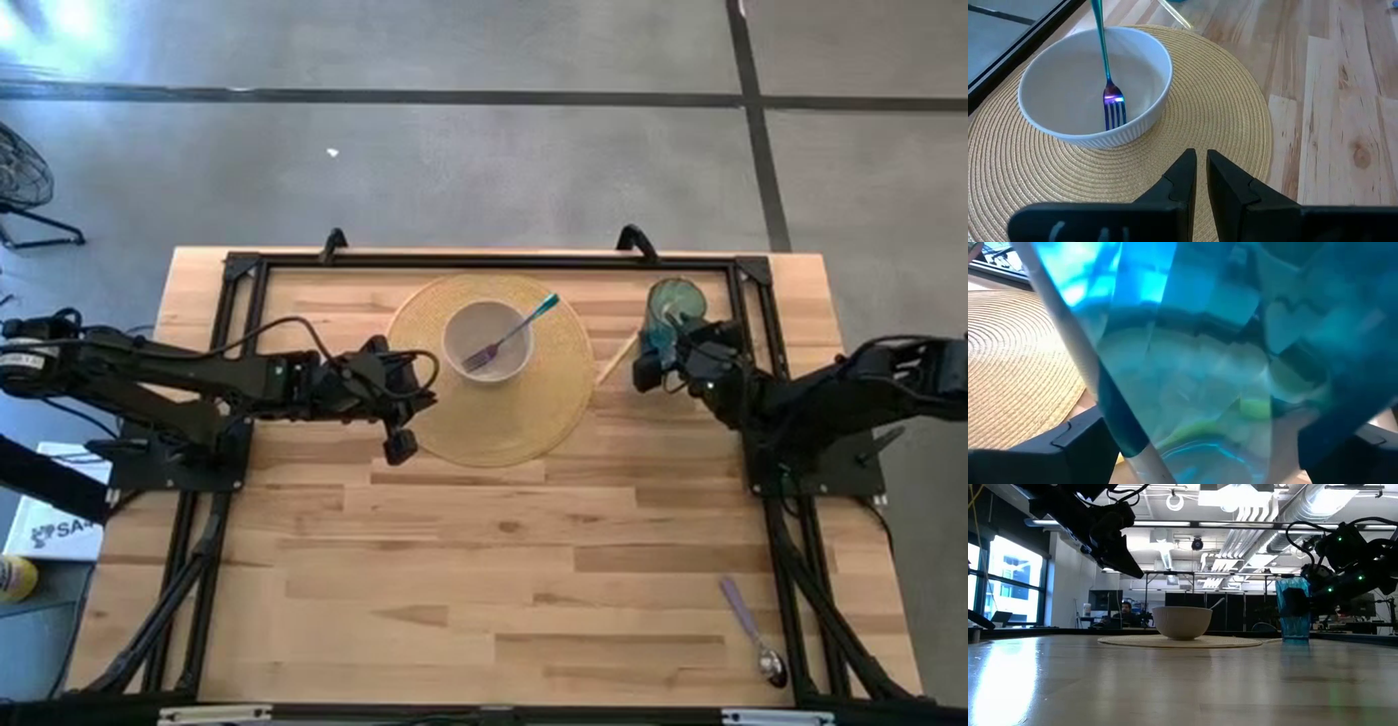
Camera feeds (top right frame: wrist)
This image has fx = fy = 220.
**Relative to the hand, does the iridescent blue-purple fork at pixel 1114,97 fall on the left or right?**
left

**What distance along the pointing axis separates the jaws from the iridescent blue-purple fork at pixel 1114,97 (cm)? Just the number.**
15.1

